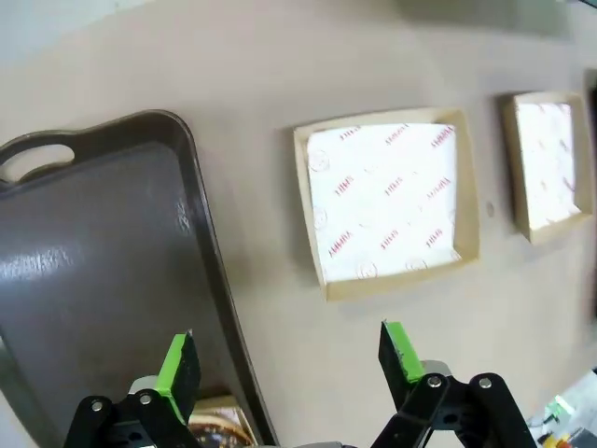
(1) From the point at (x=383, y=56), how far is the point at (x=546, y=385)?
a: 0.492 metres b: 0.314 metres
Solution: a: 0.492 metres
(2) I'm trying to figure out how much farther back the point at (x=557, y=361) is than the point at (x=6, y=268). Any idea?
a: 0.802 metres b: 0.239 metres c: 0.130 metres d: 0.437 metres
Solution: c: 0.130 metres
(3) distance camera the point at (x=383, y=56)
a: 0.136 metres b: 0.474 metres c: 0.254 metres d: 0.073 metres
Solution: c: 0.254 metres
